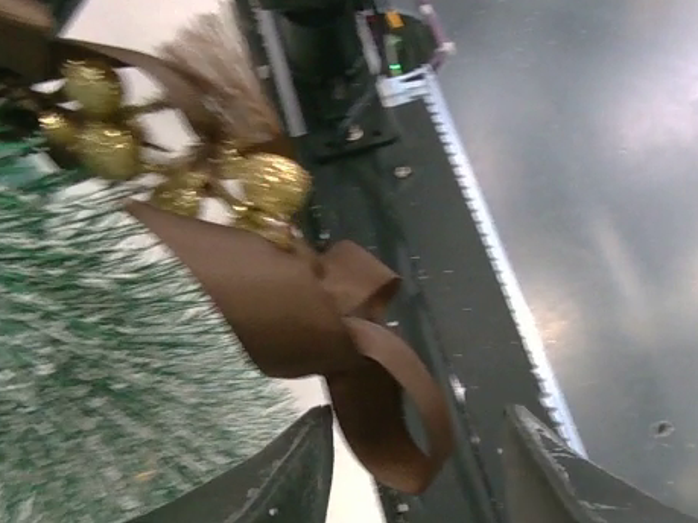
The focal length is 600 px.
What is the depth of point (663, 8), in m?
0.552
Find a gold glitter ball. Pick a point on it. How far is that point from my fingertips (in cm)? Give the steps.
Where the fingertips would meet: pixel (415, 419), depth ≈ 14.9 cm
Gold glitter ball: pixel (92, 84), depth ≈ 15.3 cm
Ahead = object depth - fingertip depth = 15.3 - 14.9 = 0.4 cm
Right of the fingertips ≈ -8.4 cm
Down from the fingertips ≈ -8.6 cm
Straight-line distance = √(ahead² + right² + down²) = √(0.4² + (-8.4)² + (-8.6)²) = 12.0 cm
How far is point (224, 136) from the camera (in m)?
0.141
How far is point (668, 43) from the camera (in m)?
0.536
